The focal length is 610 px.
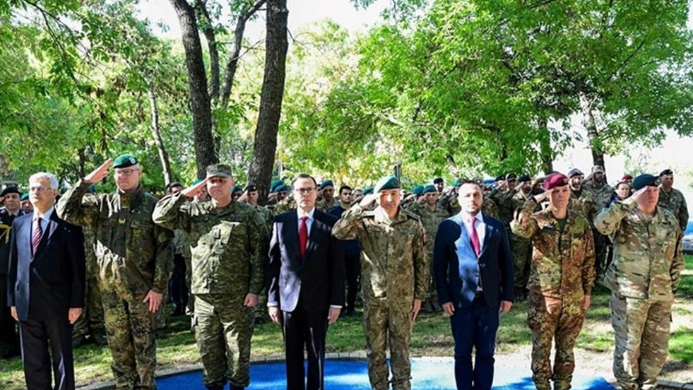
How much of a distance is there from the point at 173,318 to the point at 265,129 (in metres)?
3.15

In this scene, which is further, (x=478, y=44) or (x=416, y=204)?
(x=478, y=44)

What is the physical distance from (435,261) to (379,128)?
42.0 ft

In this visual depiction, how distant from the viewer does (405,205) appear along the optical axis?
9.64 metres

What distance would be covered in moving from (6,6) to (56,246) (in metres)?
5.64

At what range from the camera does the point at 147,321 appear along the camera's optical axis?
16.4 feet

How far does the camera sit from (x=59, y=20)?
939cm

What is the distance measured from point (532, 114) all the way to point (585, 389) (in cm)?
904

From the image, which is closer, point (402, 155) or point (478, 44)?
point (478, 44)

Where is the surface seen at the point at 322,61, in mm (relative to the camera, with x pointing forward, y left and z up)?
(26422, 1014, 5676)

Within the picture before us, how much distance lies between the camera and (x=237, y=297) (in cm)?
494

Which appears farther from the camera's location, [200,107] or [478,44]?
[478,44]

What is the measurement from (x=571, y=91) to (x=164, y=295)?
12.1m

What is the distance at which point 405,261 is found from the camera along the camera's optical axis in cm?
491

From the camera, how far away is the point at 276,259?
16.5ft

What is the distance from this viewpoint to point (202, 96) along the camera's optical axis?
9491 millimetres

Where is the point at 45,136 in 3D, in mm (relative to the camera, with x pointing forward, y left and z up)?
(16018, 7697, 1505)

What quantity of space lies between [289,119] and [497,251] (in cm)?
1510

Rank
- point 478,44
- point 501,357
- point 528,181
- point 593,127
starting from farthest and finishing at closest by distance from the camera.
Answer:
point 593,127, point 478,44, point 528,181, point 501,357

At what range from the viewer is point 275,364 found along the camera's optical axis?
22.2 ft

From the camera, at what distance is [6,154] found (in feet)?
77.2

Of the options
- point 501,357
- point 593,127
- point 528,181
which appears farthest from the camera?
point 593,127

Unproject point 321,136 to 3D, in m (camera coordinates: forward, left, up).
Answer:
(18.59, 0.74, 1.75)
